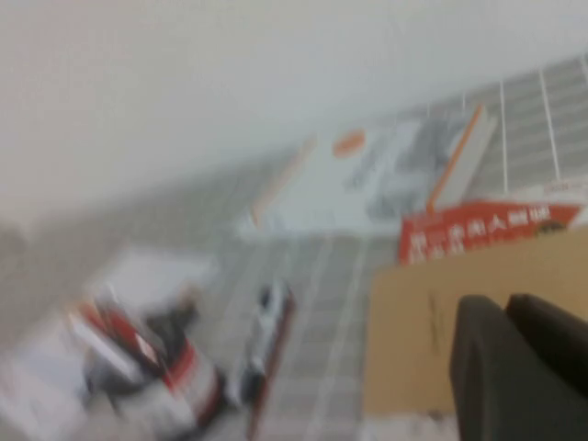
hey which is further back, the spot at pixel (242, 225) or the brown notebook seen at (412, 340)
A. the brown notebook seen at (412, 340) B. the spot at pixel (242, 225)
B. the spot at pixel (242, 225)
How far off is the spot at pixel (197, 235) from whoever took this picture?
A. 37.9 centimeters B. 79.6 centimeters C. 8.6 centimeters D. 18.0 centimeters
B. 79.6 centimeters
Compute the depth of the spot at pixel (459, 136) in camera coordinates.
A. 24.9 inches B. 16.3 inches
A. 24.9 inches
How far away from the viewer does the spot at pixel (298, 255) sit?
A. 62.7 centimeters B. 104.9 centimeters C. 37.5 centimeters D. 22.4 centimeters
A. 62.7 centimeters
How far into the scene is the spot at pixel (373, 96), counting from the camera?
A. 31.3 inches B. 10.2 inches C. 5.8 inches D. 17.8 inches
A. 31.3 inches
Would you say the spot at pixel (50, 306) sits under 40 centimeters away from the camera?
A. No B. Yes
A. No
